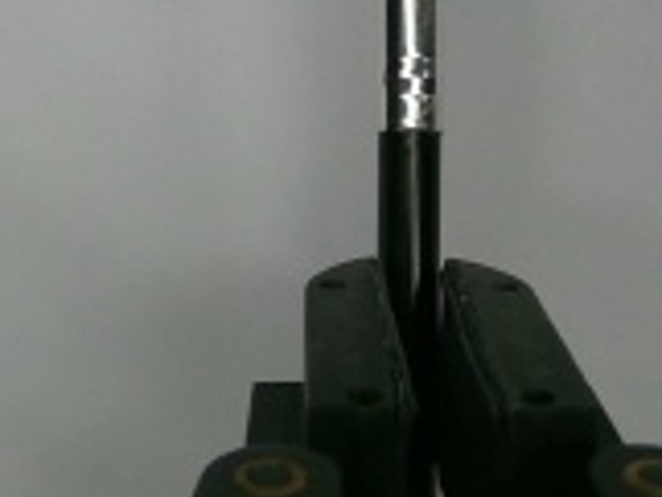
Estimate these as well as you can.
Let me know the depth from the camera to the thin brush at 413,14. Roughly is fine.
About 9 centimeters.
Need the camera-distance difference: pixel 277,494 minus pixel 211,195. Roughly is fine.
About -7 centimeters.
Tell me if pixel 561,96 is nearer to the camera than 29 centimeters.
Yep.
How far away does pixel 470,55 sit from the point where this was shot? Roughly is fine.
About 14 centimeters.
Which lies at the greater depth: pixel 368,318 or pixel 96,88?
Pixel 96,88.
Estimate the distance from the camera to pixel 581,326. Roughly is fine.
About 13 centimeters.
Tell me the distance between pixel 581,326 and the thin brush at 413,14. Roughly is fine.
About 6 centimeters.
